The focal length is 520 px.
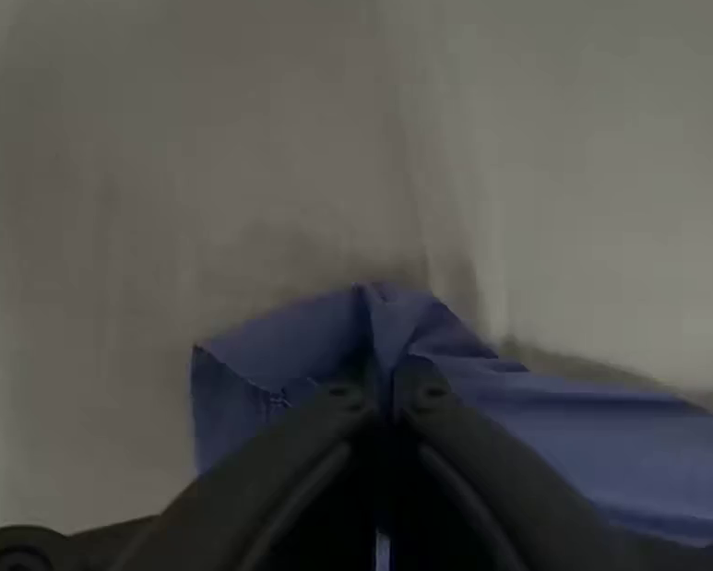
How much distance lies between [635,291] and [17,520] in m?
0.174

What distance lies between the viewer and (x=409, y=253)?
128 mm

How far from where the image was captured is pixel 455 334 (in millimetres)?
130

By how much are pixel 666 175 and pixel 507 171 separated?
0.204ft

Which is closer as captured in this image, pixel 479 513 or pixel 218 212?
pixel 479 513

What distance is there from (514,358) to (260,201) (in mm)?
75

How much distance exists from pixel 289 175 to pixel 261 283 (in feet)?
0.088

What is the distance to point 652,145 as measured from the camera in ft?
0.492

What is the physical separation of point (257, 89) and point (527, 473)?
0.342ft

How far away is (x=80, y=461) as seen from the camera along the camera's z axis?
10.8cm

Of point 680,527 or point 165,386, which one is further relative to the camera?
point 680,527

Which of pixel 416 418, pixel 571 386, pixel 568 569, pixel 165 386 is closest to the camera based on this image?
pixel 568 569

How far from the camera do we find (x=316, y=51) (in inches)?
5.02

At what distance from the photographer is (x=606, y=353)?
139 mm

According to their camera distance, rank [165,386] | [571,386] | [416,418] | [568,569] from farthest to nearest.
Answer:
[571,386]
[165,386]
[416,418]
[568,569]

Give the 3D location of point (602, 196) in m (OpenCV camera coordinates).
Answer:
(0.073, -0.024, 0.143)

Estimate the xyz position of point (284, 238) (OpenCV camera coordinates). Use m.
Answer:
(-0.017, -0.011, 0.122)

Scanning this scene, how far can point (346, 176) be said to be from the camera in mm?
126

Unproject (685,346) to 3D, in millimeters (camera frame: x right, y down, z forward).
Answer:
(102, 25, 145)

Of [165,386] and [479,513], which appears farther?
[165,386]

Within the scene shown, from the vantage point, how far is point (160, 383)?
0.373ft

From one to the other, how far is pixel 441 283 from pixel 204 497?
0.254ft

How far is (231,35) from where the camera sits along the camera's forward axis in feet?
0.402
